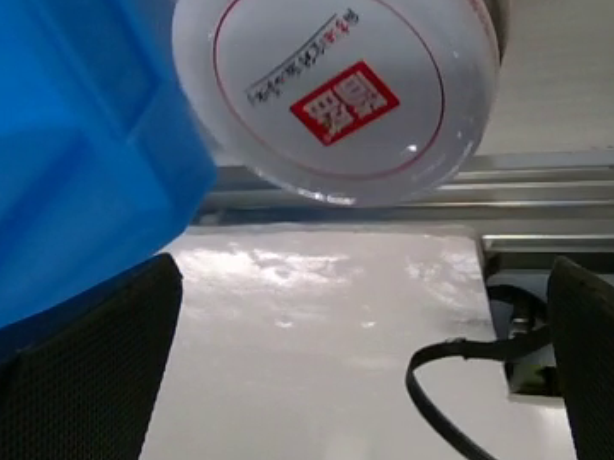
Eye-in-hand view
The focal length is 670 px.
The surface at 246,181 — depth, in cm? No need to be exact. Close to 30cm.
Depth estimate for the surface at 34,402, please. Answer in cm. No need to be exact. It's about 10cm away.
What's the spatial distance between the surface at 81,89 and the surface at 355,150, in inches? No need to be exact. Looks like 4in.
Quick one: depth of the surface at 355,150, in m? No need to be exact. Close to 0.13m.
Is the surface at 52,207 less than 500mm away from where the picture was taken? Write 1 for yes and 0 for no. 1
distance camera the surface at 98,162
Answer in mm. Around 273mm.
